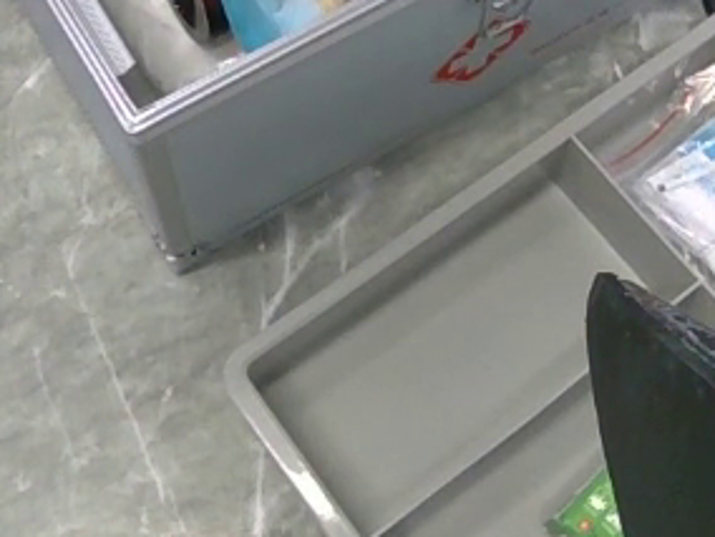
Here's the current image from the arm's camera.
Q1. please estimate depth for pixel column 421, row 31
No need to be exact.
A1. About 33 cm

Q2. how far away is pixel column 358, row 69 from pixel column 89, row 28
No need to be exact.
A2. About 8 cm

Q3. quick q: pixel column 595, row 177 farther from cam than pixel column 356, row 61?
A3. Yes

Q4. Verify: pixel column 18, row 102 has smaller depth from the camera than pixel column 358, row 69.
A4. No

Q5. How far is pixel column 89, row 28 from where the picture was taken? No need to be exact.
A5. About 29 cm

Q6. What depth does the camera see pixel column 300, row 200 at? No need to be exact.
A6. About 41 cm

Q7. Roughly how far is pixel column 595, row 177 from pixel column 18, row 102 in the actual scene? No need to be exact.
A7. About 22 cm

